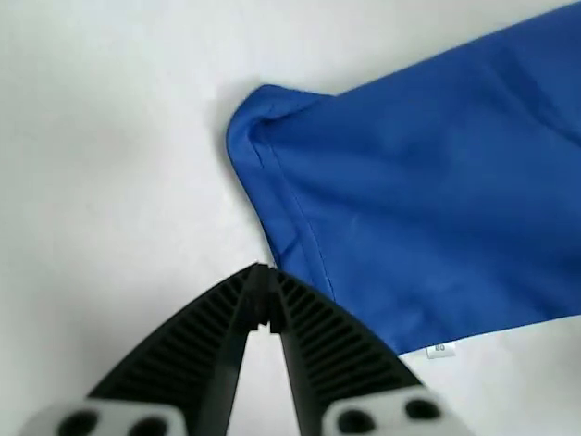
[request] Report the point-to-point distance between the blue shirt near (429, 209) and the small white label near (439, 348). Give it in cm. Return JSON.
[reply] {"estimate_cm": 7.8}
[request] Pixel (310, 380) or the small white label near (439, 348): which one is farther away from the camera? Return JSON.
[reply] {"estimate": "small white label near (439, 348)"}
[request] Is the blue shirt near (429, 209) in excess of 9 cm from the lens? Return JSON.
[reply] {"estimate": true}
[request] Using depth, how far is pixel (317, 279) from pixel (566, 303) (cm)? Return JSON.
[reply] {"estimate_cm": 12.7}
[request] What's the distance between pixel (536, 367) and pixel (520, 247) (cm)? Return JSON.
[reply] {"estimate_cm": 7.0}
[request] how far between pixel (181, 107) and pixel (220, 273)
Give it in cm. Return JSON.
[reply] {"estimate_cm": 8.7}
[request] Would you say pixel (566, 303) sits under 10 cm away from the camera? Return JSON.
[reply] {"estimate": false}
